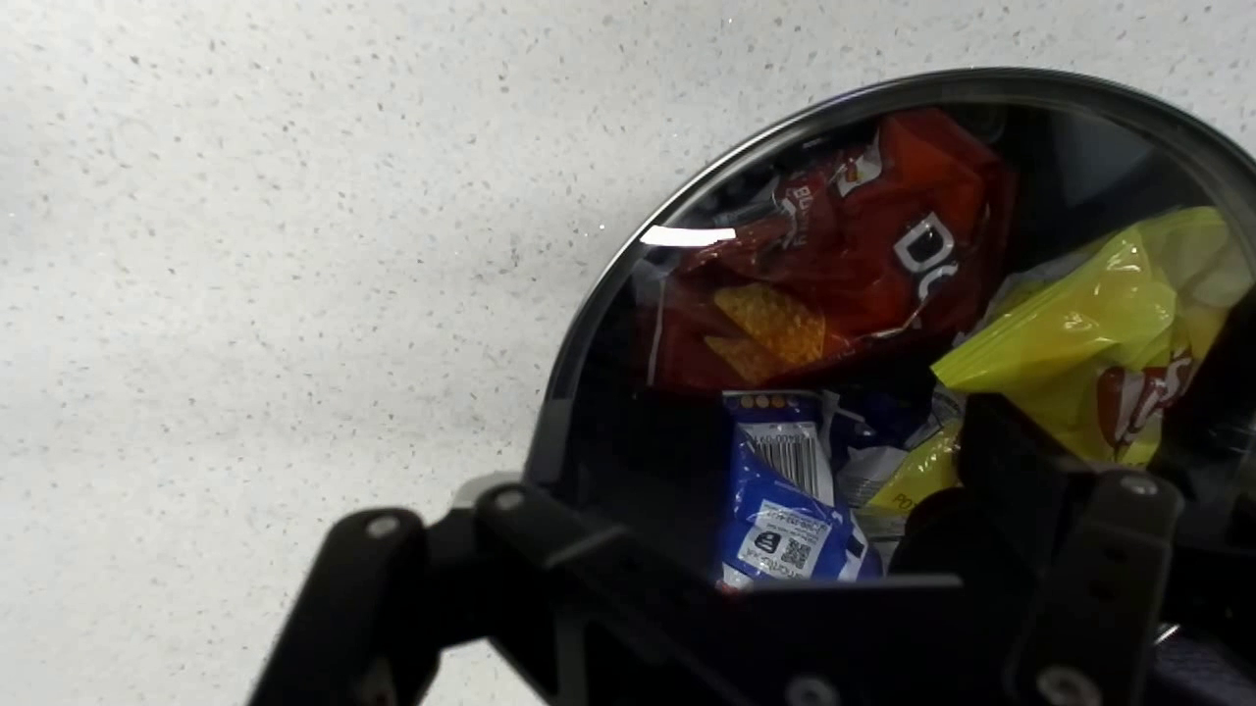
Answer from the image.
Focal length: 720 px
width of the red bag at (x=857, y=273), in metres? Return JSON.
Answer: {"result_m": 0.070}
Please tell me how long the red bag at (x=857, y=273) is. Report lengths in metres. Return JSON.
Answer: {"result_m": 0.126}
